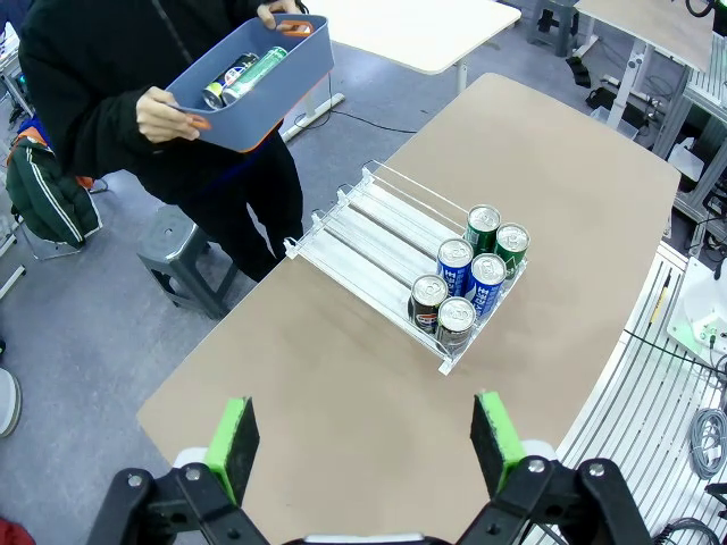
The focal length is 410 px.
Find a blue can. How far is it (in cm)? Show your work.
Pixel: (456, 252)
Opposite edges: (438, 264), (469, 269)
Span in pixels = √((469 − 438)² + (269 − 264)²) = 31 px
Physical span ≈ 4.6 cm
Depth = focal length × physical span / span in pixels = 410 × 4.6 / 31 = 60.8 cm
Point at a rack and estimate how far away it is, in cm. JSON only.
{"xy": [379, 237], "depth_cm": 76.9}
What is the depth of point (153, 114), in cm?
53.9
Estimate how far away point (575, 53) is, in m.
2.308
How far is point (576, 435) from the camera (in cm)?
67.0
